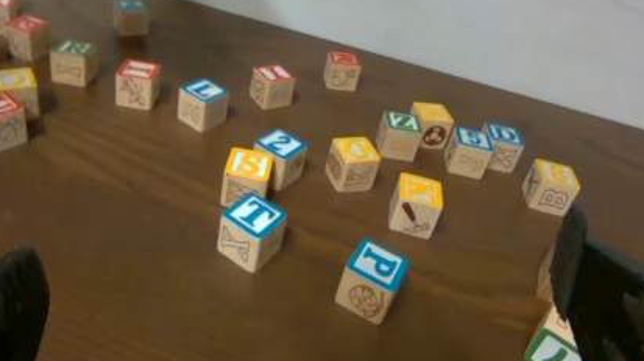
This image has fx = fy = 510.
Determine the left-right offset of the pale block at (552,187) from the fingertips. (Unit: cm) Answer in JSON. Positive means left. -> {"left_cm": -20}
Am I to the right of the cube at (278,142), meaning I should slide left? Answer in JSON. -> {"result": true}
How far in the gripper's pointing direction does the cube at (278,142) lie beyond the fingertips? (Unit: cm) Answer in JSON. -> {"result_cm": 26}
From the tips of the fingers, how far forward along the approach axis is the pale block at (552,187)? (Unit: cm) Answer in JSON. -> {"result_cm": 27}
